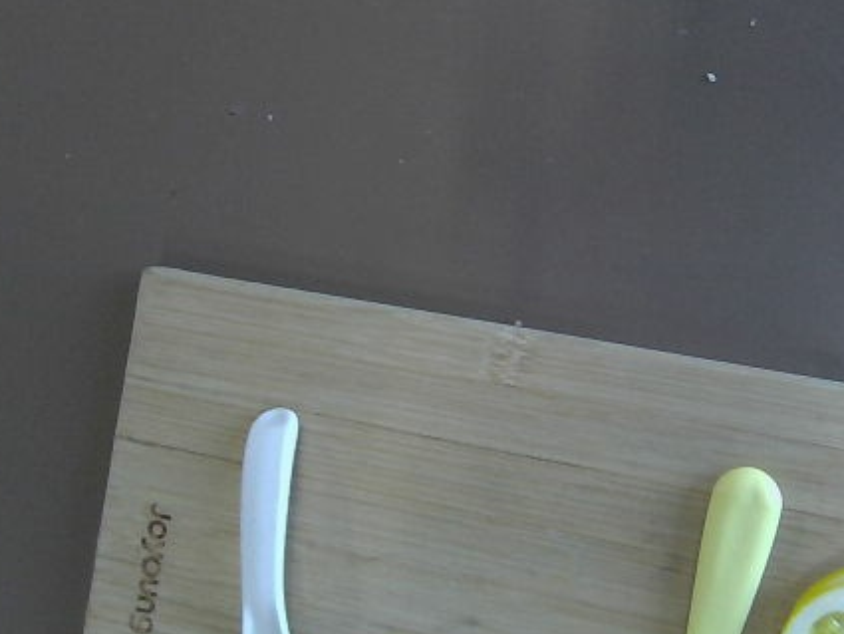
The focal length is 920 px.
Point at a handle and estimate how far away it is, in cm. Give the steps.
Pixel: (275, 434)
Opposite edges: (256, 618), (273, 410)
Size in pixels = sqrt((273 - 256)^2 + (618 - 410)^2) = 209 px
Actual size ≈ 7.0 cm
Depth = focal length * actual size / size in pixels = 920 * 7.0 / 209 = 30.8 cm
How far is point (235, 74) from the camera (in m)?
0.358
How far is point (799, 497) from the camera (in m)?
0.299
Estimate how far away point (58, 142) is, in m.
0.370
